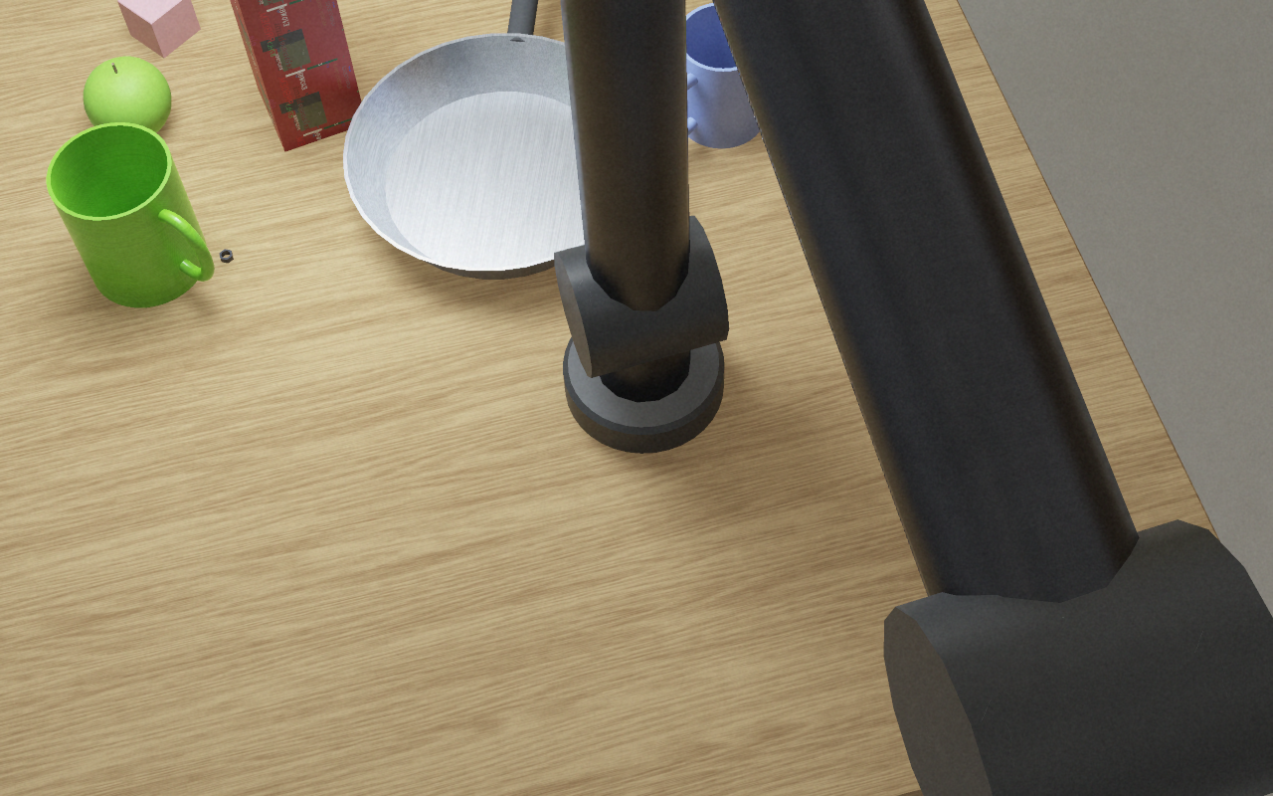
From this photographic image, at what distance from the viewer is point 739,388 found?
129.0cm

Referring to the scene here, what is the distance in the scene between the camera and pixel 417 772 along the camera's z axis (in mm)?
1142

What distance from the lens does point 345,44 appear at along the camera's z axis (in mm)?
1351

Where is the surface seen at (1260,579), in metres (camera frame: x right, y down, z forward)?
(0.798, 0.232, 2.213)

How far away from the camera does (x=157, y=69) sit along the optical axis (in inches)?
55.54

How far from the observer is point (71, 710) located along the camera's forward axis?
117.1 centimetres

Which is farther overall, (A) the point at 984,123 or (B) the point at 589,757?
(A) the point at 984,123

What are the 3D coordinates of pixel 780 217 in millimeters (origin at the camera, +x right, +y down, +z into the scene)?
(114, -143, 1372)

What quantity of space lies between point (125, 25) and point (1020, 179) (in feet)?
2.535

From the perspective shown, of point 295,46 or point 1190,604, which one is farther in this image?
point 295,46

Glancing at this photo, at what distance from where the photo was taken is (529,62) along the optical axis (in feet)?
4.686

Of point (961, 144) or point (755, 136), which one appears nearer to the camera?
point (961, 144)

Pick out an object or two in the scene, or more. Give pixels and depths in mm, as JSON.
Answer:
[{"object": "pan", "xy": [471, 154], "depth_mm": 1408}, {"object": "block", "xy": [160, 23], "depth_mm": 1450}]

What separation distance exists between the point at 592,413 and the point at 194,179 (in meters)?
0.413

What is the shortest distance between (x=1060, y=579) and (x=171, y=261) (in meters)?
0.939

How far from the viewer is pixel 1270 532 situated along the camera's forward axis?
224.7cm

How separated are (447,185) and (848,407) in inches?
14.74

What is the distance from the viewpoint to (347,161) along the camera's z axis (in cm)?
135.6
